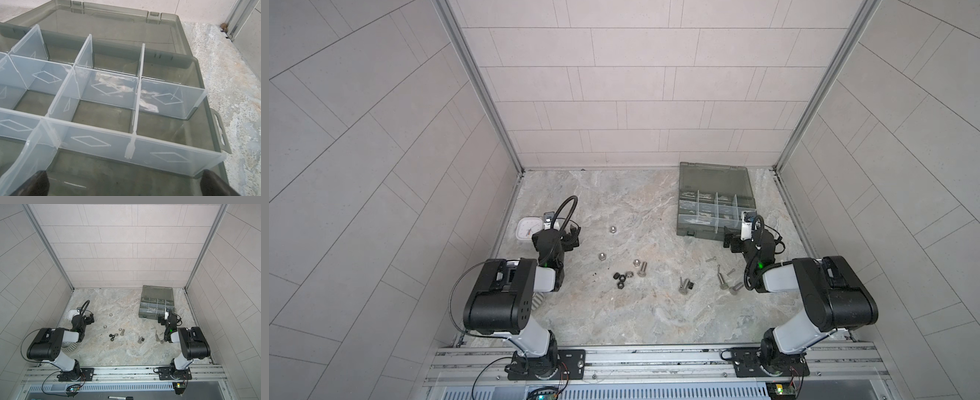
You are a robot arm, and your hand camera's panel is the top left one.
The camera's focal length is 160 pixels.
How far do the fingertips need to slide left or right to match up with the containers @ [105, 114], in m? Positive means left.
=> 0.021
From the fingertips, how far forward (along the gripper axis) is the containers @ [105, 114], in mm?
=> 107
